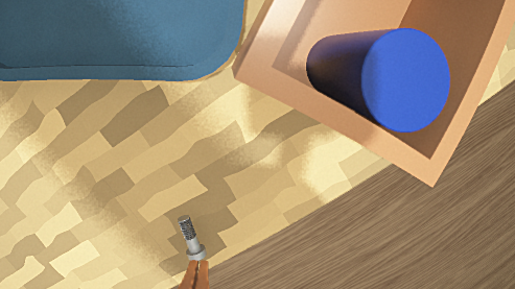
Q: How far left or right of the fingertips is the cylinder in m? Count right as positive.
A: 0.059
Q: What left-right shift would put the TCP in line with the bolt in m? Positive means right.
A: -0.013
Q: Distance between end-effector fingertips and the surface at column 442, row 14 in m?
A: 0.152
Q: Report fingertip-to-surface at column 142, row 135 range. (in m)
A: 0.096
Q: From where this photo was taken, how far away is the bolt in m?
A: 0.198
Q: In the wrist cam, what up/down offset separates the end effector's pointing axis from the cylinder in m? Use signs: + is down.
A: -0.066
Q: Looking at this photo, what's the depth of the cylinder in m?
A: 0.096
